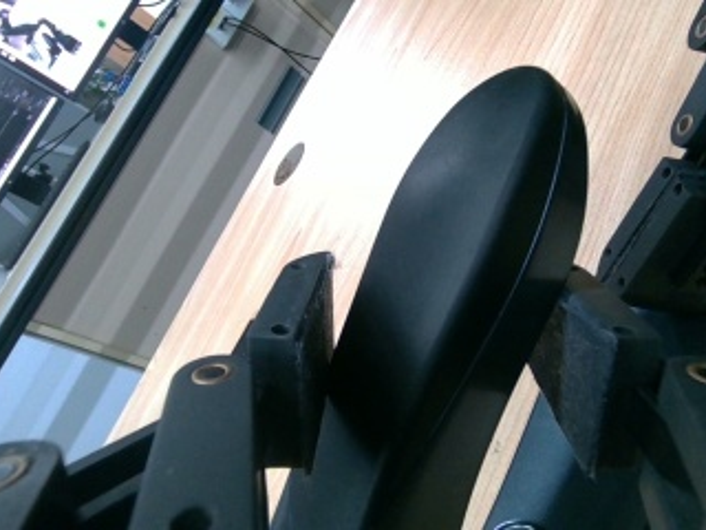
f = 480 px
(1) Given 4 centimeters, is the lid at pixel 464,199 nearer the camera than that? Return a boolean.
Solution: False
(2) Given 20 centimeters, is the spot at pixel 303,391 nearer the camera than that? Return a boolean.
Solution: True
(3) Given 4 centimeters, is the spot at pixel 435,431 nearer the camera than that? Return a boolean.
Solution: False
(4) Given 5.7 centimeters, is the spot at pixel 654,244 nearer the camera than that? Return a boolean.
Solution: False
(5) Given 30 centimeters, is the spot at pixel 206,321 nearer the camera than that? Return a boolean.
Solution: False
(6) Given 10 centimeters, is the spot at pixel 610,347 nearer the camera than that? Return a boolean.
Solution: True
